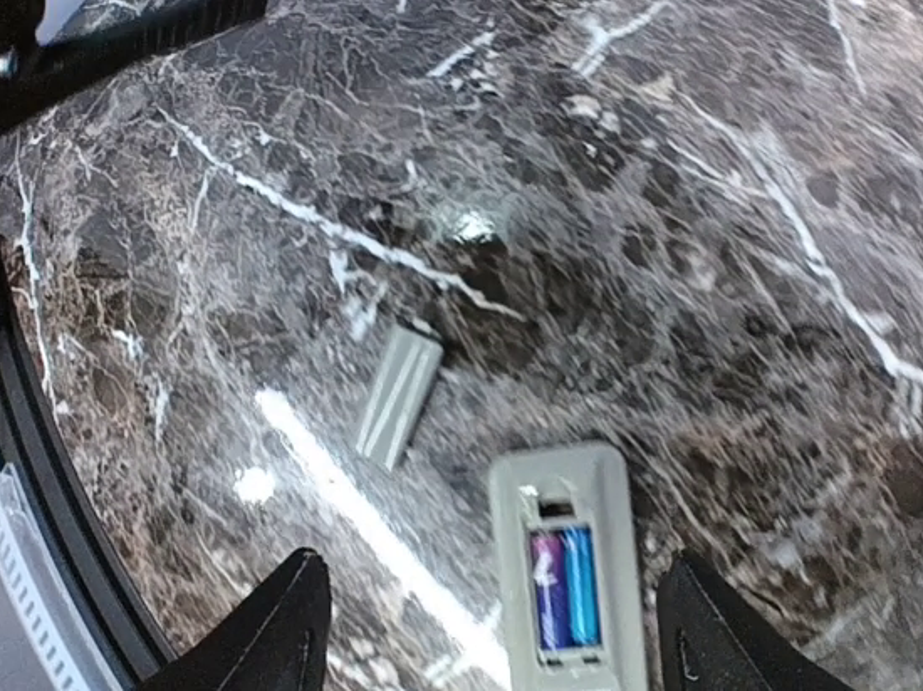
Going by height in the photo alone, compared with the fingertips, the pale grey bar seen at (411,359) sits higher.
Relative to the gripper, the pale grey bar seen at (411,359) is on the left.
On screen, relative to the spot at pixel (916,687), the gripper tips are higher.
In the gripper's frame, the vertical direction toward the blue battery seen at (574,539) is down.
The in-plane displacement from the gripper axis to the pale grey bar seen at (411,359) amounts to 35 mm to the left and 39 mm down.
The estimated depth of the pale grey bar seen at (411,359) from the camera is 233 mm.
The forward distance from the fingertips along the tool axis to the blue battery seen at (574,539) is 64 mm.
